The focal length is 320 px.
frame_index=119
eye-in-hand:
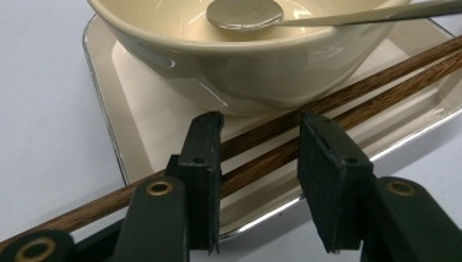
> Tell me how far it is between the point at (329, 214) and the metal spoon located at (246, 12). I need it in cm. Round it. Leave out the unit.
11
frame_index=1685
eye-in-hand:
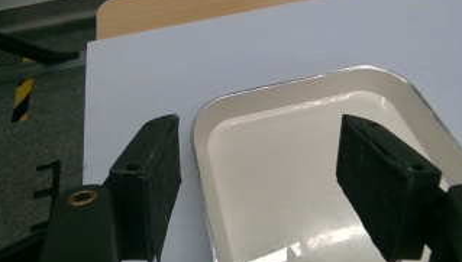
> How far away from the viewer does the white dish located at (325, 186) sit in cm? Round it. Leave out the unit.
19
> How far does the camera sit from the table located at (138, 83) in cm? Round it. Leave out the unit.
24
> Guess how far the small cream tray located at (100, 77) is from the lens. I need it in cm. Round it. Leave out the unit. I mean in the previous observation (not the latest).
16
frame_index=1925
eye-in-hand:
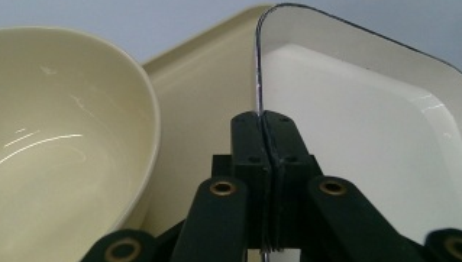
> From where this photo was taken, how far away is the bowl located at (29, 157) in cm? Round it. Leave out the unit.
17
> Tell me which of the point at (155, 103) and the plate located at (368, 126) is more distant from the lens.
plate located at (368, 126)
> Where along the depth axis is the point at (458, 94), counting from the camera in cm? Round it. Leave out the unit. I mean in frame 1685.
23
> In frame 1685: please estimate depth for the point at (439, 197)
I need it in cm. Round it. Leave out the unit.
7
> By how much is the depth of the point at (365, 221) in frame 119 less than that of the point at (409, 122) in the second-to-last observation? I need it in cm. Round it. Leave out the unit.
14
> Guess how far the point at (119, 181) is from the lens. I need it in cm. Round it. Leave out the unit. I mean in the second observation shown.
7
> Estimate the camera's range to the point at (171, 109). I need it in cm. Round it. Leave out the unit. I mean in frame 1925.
20
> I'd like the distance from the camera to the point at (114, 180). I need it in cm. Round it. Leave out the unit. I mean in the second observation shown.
7
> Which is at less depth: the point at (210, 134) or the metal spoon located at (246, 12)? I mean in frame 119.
point at (210, 134)
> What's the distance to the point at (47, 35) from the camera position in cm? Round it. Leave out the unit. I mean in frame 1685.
125
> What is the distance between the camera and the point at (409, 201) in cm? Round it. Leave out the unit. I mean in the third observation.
18
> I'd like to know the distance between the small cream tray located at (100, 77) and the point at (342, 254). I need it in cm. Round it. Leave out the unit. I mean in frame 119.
13
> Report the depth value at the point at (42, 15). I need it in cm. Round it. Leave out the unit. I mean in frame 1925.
25
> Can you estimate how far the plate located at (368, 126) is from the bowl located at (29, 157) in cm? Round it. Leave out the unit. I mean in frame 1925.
20
